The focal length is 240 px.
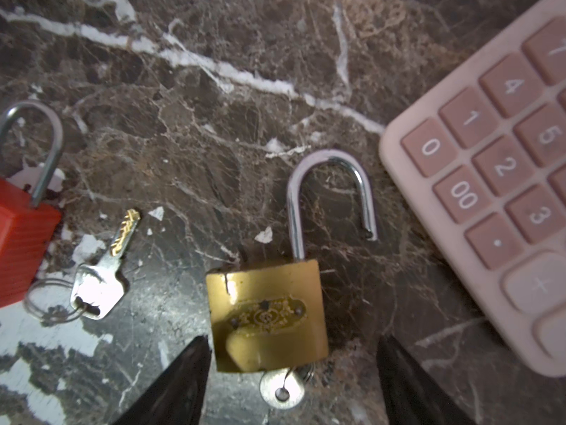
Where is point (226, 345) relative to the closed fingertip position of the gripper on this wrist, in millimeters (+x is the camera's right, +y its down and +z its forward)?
(-26, 0, 3)

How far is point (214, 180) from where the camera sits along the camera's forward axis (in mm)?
114

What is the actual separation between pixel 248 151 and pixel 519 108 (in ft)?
0.35

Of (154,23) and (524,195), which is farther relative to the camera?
(154,23)

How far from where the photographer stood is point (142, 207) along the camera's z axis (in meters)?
0.12

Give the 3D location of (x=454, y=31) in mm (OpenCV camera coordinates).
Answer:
(77, -76, 104)

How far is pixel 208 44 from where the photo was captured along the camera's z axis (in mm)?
113

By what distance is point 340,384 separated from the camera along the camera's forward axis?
0.362 feet

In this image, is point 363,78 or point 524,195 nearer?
point 524,195

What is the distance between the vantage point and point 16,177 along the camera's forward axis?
12.1 cm

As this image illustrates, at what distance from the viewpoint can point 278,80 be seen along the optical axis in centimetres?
11.1

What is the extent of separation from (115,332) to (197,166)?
0.281 feet

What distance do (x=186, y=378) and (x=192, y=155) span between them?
0.277 feet

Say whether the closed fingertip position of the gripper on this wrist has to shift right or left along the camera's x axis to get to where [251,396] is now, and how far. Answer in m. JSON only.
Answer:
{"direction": "left", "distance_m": 0.017}

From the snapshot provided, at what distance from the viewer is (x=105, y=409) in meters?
0.12

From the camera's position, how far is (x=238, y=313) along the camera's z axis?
0.316 ft

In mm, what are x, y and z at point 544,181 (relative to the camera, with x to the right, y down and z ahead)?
(97, -11, 84)

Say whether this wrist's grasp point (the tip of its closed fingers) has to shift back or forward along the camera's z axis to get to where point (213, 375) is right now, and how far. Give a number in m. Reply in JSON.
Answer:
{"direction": "forward", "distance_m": 0.021}

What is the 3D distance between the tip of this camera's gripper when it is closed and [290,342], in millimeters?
3

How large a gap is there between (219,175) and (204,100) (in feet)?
0.11

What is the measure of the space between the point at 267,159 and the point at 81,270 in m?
0.10

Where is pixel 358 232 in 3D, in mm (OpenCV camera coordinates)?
(35, 9, 109)

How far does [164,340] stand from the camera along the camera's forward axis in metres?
0.12

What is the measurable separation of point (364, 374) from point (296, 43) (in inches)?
5.80
